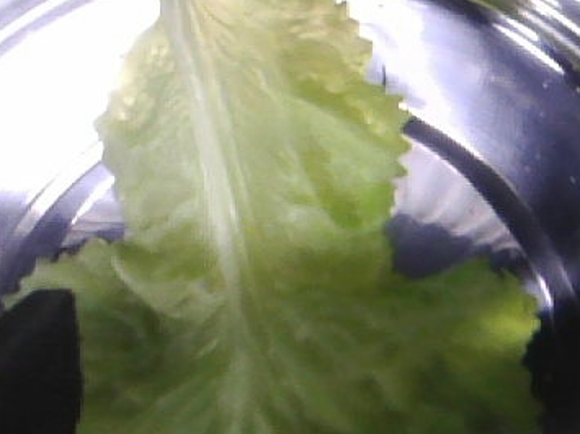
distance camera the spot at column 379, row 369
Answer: 11.9cm.
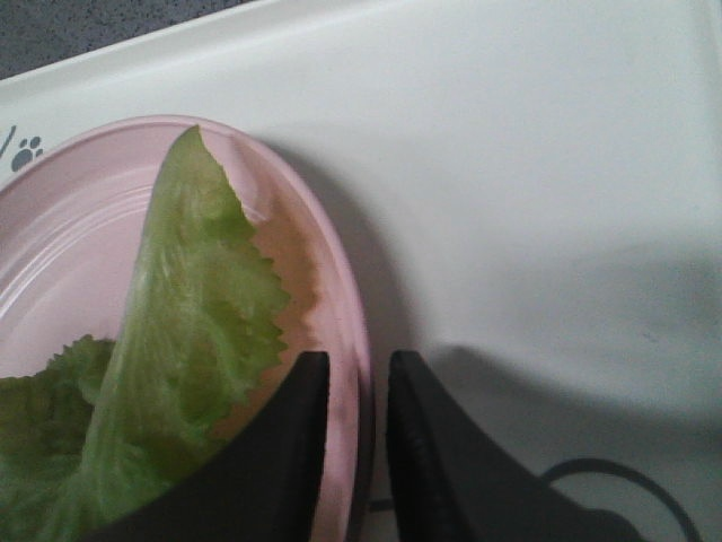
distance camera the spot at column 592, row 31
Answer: 16.5cm.
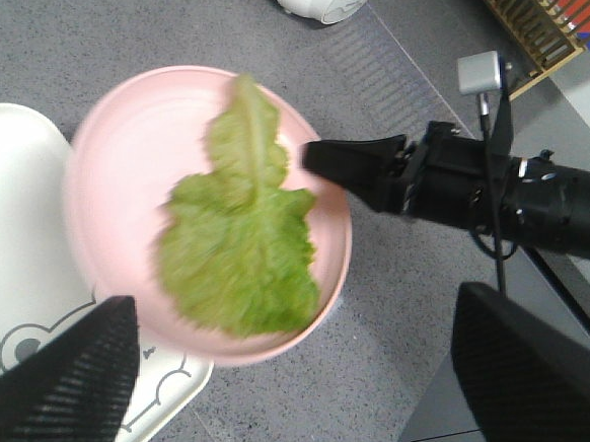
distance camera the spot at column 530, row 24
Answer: 108.6cm.
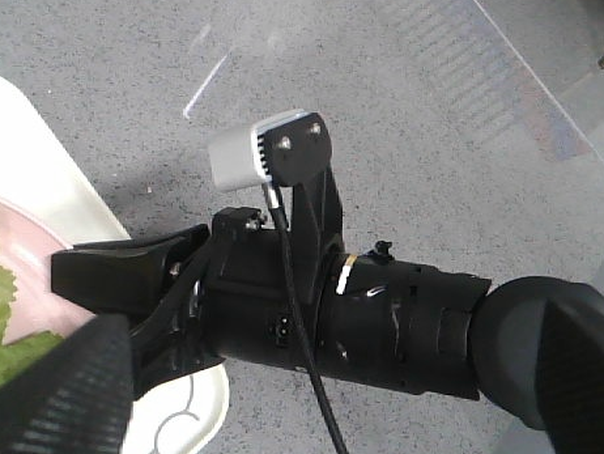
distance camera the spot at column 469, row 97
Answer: 74.1cm.
